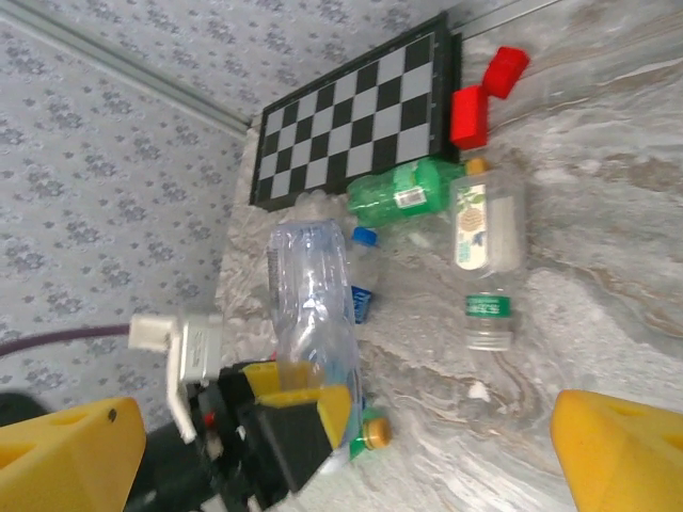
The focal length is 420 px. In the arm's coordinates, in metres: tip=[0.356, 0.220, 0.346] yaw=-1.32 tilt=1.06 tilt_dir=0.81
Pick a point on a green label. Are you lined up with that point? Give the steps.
Green label: at (489, 306)
Where the gripper would land if lowered vertically: (641, 417)
Gap right in the image ~ -0.085 m
Gap up in the image ~ 0.095 m
Image right, in the arm's axes = (cos(yaw), sin(yaw)) = (cos(-1.32), sin(-1.32)) = (0.248, -0.969)
Image up, in the arm's axes = (-sin(yaw), cos(yaw)) = (0.969, 0.248)
Move = gap right * image right + gap up * image up = -0.085 * (0.248, -0.969) + 0.095 * (0.969, 0.248) = (0.071, 0.106) m
New position = tip + move = (0.356, 0.220) + (0.071, 0.106) = (0.427, 0.326) m
Length of the move = sqrt(0.071**2 + 0.106**2) = 0.128 m
Lined up (within 0.02 m)? 0.128 >= 0.02, so no
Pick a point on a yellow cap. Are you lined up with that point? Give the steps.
Yellow cap: at (376, 429)
Where the gripper would land if lowered vertically: (641, 417)
Gap right in the image ~ -0.235 m
Gap up in the image ~ -0.005 m
Image right, in the arm's axes = (cos(yaw), sin(yaw)) = (cos(-1.32), sin(-1.32)) = (0.248, -0.969)
Image up, in the arm's axes = (-sin(yaw), cos(yaw)) = (0.969, 0.248)
Move = gap right * image right + gap up * image up = -0.235 * (0.248, -0.969) + (-0.005) * (0.969, 0.248) = (-0.063, 0.226) m
New position = tip + move = (0.356, 0.220) + (-0.063, 0.226) = (0.293, 0.446) m
Length of the move = sqrt((-0.063)**2 + 0.226**2) = 0.235 m
Lined up (within 0.02 m)? 0.235 >= 0.02, so no
